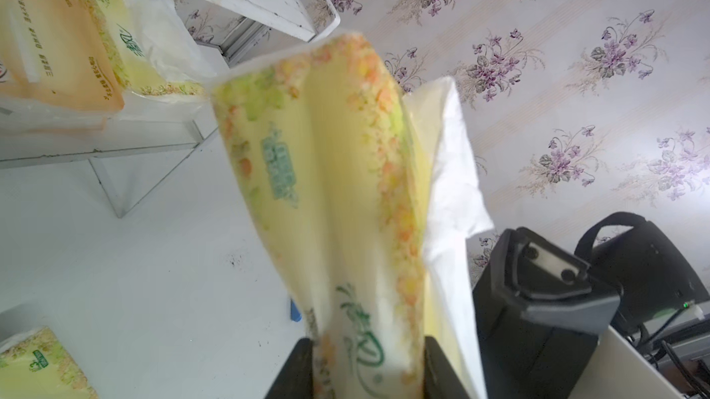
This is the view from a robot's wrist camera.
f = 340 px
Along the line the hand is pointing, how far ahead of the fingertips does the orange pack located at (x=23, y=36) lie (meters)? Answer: It's 0.181 meters.
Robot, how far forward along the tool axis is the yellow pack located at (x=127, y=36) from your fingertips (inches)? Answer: Close to 10.3 inches.
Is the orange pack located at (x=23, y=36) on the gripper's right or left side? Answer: Hmm, left.
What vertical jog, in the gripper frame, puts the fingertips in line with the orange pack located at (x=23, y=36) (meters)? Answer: Go 0.055 meters up.
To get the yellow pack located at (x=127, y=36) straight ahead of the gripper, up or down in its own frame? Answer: Shift up.
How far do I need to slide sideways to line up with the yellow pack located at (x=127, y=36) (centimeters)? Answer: Looks like 22.0 centimeters left.
